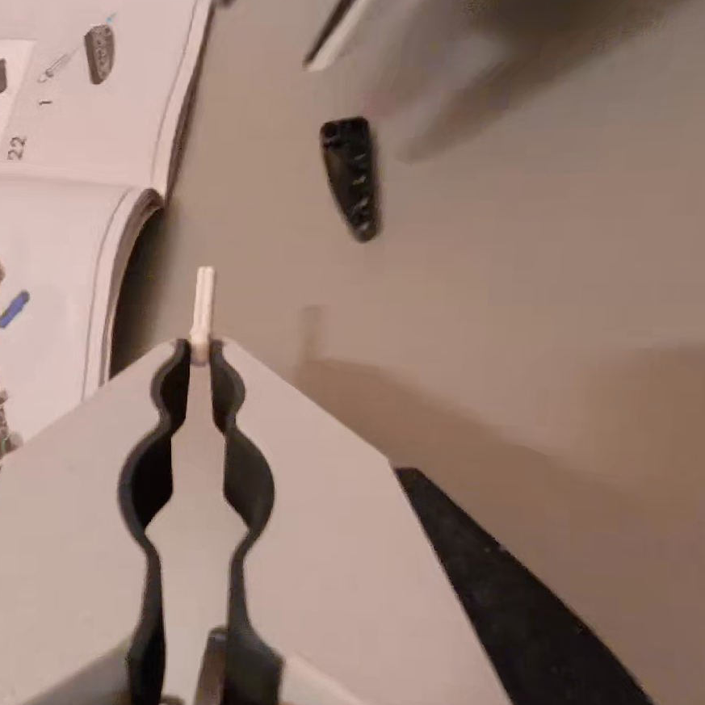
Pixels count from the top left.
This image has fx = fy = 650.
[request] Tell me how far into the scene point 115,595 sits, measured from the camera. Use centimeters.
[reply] Approx. 7.0 centimeters
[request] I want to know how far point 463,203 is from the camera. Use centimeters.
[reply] Approx. 21.9 centimeters
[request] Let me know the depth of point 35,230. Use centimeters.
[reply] Approx. 19.6 centimeters
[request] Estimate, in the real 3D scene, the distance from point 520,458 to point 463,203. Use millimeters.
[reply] Approx. 79 millimeters
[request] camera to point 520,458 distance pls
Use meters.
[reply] Approx. 0.197 meters
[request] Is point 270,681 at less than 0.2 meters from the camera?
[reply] Yes
